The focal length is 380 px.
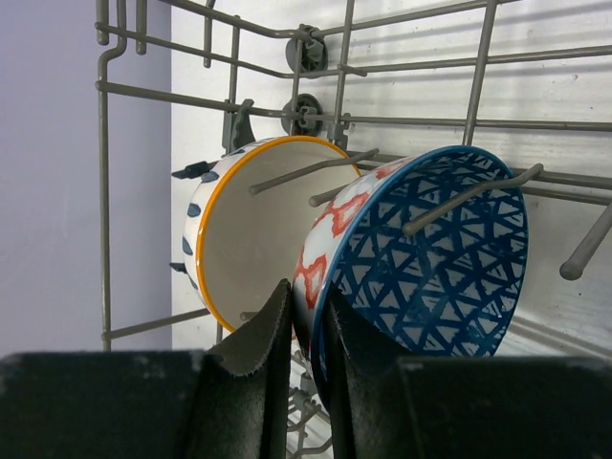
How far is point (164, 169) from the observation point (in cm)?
54.9

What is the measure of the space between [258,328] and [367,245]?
0.301 ft

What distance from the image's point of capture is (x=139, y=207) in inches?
21.15

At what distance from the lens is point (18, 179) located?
43.4 cm

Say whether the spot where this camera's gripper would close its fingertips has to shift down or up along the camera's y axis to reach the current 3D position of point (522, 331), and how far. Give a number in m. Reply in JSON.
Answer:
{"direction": "down", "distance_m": 0.034}

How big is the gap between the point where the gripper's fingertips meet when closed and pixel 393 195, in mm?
56

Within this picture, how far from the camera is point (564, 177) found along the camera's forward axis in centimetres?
17.5

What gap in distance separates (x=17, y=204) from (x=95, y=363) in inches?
20.63

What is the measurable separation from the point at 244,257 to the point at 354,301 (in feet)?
0.192

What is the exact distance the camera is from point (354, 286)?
176 mm

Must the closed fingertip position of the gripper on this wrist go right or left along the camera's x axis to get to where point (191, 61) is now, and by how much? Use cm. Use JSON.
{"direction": "left", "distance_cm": 14.0}

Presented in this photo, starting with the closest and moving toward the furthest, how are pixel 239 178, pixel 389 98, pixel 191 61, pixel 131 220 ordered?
1. pixel 239 178
2. pixel 389 98
3. pixel 191 61
4. pixel 131 220

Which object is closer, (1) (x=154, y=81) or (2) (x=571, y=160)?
(2) (x=571, y=160)

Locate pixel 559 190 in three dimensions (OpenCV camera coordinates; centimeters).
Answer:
(11.9, -2.2, 17.9)

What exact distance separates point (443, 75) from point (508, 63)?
0.118 feet

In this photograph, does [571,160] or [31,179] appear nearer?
[571,160]

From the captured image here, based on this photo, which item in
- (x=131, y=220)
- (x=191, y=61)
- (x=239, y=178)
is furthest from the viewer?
(x=131, y=220)

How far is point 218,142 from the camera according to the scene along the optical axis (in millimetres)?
406

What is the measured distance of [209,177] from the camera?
0.587 ft

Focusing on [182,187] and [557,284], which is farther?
[182,187]

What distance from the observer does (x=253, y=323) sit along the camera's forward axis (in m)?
0.099

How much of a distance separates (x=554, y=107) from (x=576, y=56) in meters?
0.023

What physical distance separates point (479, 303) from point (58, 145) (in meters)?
0.497

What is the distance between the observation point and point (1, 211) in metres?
0.430

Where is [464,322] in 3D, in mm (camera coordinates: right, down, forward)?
(75, 43, 187)

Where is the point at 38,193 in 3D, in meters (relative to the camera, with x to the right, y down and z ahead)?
(-0.334, -0.051, 0.451)

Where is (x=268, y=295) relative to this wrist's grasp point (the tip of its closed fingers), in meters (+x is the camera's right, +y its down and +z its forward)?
(-0.023, 0.014, 0.051)
